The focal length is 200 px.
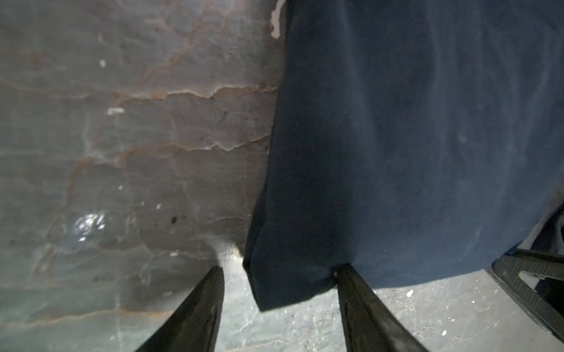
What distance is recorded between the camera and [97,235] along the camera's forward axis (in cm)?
7.5

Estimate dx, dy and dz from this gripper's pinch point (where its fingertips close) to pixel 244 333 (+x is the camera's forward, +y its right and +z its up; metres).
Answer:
(0.016, -0.020, -0.035)

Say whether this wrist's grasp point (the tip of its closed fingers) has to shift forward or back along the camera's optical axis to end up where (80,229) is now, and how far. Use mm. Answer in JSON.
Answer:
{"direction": "back", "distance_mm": 21}

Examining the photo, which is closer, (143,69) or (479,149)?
(143,69)

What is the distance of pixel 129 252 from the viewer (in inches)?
3.17

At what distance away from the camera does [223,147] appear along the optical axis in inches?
3.42

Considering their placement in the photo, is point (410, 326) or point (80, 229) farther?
point (410, 326)

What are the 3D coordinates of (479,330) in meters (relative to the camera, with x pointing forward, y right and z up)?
(0.257, 0.258, -0.196)

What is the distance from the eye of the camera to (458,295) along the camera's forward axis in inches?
8.28

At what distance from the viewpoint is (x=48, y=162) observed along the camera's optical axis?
0.216 feet

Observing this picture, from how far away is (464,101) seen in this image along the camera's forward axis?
98 millimetres

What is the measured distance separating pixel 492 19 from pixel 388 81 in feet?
0.242

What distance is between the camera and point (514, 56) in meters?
0.106

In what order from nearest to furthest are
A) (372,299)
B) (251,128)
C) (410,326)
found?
1. (372,299)
2. (251,128)
3. (410,326)

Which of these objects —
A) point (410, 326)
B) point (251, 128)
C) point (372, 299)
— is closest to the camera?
point (372, 299)

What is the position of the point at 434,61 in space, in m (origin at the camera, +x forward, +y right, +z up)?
(0.084, 0.065, 0.043)

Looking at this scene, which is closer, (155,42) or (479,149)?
(155,42)

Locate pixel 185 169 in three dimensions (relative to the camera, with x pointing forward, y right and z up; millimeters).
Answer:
(83, -40, 0)

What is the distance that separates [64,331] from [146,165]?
6.9cm

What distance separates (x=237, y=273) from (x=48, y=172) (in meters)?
0.083

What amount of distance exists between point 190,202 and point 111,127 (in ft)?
0.125

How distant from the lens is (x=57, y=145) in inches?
2.60

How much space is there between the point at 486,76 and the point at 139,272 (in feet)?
0.612

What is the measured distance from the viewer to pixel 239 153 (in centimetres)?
9.0

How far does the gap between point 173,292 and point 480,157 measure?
6.59 inches

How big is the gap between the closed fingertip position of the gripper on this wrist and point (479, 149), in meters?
0.123

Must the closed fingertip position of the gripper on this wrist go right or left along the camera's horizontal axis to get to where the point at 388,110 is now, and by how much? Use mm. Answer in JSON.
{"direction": "right", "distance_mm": 47}
